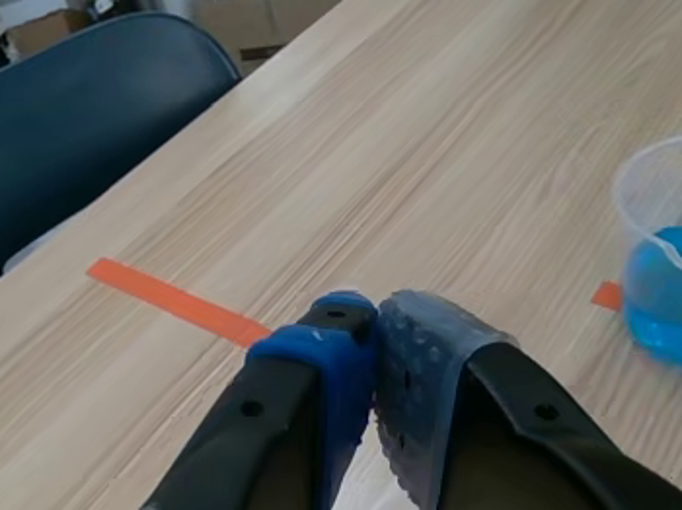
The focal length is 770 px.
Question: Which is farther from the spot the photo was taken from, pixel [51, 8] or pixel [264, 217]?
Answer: Pixel [51, 8].

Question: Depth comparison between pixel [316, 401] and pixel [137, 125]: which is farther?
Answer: Pixel [137, 125].

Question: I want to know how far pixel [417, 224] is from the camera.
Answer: Around 20.4 inches.

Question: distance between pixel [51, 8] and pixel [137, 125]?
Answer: Around 73.0 inches.

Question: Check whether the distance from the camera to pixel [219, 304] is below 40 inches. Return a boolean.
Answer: True

